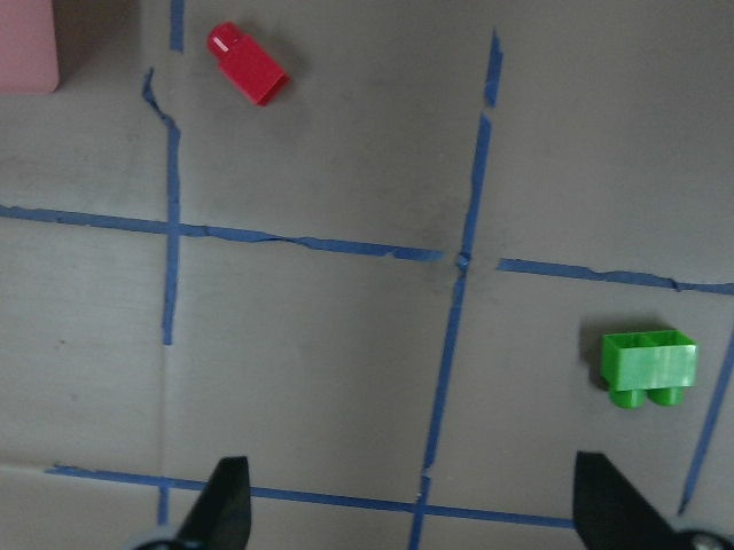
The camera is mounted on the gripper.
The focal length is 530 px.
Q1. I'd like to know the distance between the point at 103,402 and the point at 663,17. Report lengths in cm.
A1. Best guess: 54.9cm.

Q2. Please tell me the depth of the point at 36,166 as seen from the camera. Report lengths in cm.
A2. About 42.2cm.

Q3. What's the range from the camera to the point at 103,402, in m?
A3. Roughly 0.472m from the viewpoint.

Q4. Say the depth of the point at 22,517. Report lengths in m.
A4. Approximately 0.503m.

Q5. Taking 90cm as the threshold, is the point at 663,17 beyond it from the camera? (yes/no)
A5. no

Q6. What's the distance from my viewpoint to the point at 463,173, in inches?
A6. About 16.5in from the camera.

